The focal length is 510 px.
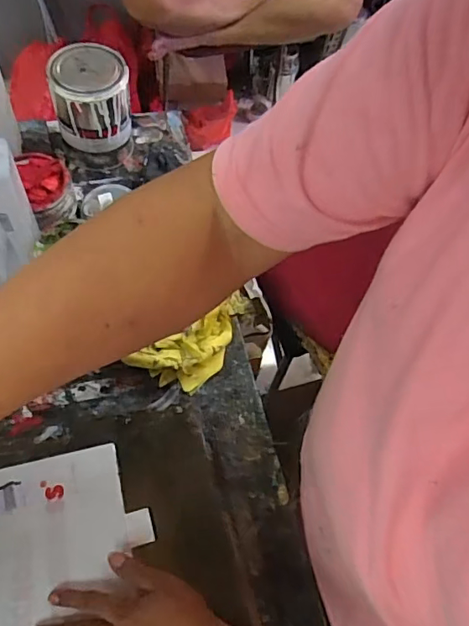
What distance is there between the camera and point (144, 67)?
1976 millimetres

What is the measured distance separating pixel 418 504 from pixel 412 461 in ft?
0.078

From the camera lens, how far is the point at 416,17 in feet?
0.796

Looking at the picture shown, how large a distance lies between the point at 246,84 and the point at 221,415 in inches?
78.79

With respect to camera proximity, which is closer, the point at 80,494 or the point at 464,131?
the point at 464,131

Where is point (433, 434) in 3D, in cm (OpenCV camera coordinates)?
(10.6, 6.5, 27.5)

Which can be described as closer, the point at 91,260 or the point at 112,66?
the point at 91,260

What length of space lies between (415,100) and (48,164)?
1.883ft

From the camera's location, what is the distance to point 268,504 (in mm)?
607

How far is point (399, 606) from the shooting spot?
32.3 centimetres

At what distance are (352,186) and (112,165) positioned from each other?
60.6 centimetres

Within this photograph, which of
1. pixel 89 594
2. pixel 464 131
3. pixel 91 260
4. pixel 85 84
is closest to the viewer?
pixel 464 131

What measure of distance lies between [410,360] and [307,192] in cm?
11.0

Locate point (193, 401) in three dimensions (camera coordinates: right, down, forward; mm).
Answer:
(-53, 113, 653)

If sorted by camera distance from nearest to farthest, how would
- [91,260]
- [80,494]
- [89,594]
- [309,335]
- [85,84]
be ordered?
[91,260]
[89,594]
[80,494]
[85,84]
[309,335]

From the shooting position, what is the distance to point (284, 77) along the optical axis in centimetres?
196.9

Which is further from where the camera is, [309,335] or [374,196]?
[309,335]

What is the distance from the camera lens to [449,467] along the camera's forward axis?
0.266 m

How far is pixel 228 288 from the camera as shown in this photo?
337mm

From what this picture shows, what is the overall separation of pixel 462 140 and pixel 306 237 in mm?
103

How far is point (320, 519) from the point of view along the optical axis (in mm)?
542

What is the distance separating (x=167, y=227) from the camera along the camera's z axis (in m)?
0.297

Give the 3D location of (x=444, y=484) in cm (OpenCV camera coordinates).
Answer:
(11.0, 8.9, 26.9)
